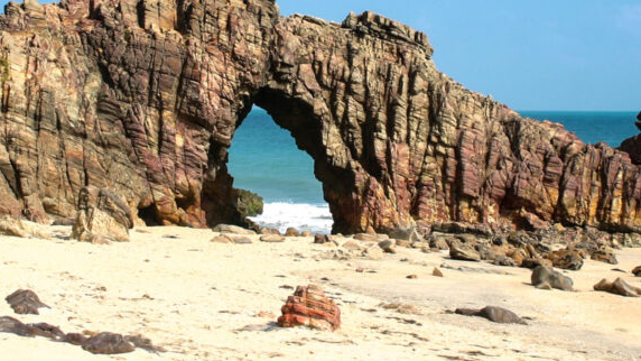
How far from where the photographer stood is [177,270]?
61.5ft

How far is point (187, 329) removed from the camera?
12856 mm

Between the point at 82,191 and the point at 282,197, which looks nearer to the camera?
the point at 82,191

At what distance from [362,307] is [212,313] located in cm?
334

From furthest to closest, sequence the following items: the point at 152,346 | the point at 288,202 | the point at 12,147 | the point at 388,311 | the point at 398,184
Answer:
1. the point at 288,202
2. the point at 398,184
3. the point at 12,147
4. the point at 388,311
5. the point at 152,346

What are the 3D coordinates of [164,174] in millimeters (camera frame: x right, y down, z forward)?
(-5250, -209, 26922)

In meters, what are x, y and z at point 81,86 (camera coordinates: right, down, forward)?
(-7.86, -3.07, 26.18)

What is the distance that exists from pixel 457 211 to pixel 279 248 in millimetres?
9068

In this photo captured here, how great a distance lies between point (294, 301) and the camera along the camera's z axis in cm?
1388

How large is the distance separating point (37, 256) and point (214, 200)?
44.2 feet

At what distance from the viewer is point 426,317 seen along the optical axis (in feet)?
51.8

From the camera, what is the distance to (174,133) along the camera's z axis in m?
27.1

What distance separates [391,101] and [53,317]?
19881 mm

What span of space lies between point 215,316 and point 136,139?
13.8m

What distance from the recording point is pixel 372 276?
2049 centimetres

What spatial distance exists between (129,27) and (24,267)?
41.8 feet

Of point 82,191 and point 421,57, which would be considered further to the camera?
point 421,57

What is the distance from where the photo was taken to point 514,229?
30872 millimetres

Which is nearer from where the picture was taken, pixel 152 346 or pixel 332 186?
pixel 152 346

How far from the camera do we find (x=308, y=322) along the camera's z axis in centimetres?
1362

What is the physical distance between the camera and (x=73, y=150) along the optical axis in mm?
25459

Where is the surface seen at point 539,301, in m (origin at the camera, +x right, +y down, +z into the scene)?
(4.97, 2.73, 18.59)

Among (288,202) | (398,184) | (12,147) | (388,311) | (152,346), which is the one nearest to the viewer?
(152,346)
